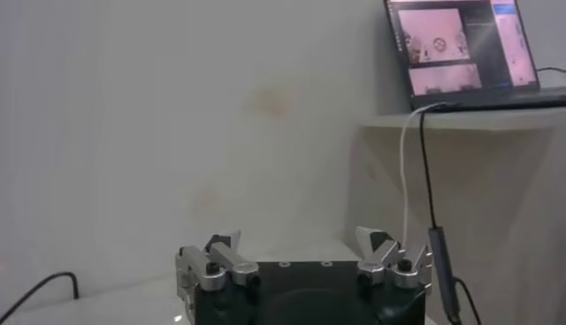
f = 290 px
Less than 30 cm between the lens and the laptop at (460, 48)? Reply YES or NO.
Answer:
NO
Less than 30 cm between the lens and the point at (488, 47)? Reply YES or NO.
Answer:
NO
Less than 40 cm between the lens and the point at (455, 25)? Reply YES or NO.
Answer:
NO
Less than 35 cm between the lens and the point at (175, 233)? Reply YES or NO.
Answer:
NO
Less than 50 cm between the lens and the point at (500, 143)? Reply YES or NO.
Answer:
NO
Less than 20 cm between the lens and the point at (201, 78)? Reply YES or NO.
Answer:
NO
